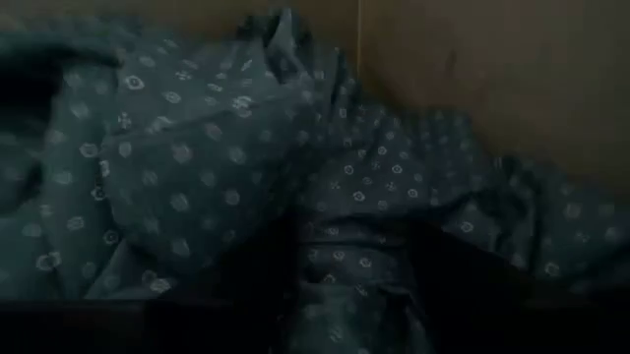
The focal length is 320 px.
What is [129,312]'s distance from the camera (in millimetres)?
35

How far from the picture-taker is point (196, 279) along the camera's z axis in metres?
0.065

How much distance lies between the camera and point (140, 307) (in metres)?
0.035

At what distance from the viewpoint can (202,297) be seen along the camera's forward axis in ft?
0.187

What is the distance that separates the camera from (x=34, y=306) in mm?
35

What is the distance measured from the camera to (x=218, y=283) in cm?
6.3

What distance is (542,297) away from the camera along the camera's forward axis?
0.188ft

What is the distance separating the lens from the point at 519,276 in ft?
0.217
